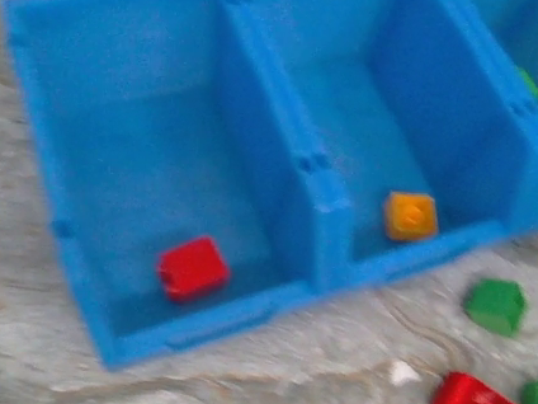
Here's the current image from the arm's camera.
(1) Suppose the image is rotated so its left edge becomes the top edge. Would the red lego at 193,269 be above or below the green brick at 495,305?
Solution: above
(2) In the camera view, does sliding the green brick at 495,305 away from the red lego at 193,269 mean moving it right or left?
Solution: right
